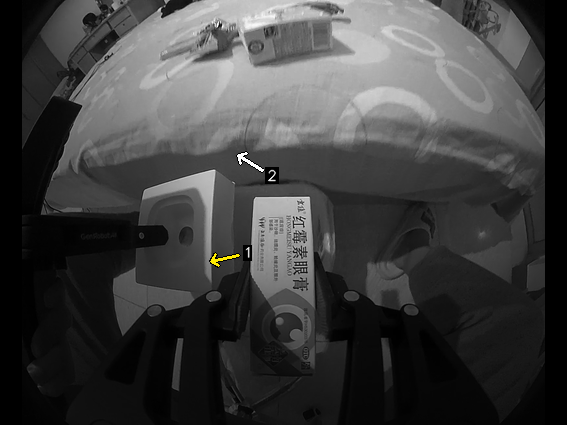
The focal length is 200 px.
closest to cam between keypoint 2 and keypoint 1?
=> keypoint 1
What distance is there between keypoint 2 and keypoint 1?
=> 10.1 cm
